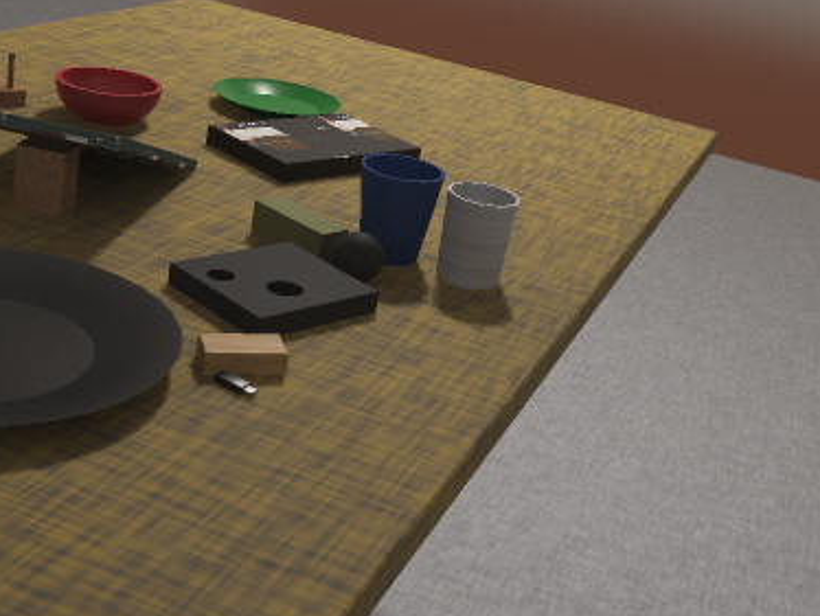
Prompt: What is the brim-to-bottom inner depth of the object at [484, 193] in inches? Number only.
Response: 3

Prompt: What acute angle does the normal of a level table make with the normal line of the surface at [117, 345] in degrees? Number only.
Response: 17

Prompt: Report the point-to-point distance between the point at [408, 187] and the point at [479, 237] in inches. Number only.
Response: 3

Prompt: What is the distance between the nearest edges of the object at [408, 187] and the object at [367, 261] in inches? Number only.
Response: 1

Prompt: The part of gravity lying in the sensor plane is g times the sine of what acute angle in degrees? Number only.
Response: 67

